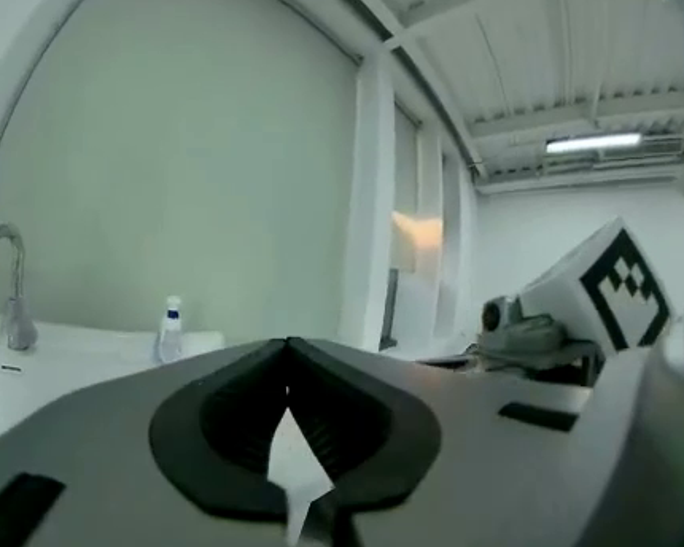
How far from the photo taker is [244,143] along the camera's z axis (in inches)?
29.50

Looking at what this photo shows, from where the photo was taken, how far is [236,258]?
794 millimetres

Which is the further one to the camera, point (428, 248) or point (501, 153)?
point (501, 153)

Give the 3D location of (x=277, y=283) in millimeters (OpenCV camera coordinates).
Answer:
(-259, 47, 959)

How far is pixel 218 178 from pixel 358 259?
79.3cm

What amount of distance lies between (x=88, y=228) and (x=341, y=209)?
1084 millimetres

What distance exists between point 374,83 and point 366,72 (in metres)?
0.137

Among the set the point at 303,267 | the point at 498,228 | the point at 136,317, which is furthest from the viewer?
the point at 498,228

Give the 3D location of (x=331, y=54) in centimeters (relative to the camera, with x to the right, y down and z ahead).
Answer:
(0.7, -127.5, 107.5)

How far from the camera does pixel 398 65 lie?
1.412m

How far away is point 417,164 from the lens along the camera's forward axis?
2.037 meters

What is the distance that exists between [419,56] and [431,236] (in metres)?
1.392

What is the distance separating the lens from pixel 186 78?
529 mm

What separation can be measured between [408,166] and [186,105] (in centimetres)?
172.9

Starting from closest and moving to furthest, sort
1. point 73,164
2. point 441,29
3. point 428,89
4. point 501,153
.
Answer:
point 73,164 < point 441,29 < point 428,89 < point 501,153

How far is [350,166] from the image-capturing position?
4.159ft

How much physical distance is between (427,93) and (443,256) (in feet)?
5.341

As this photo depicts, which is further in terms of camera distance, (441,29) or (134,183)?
(441,29)

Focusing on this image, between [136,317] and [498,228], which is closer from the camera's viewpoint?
[136,317]

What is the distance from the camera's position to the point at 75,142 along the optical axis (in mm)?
326

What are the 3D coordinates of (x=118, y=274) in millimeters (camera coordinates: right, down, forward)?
(-614, 28, 495)

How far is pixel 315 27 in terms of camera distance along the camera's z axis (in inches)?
37.66

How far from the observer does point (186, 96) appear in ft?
1.793
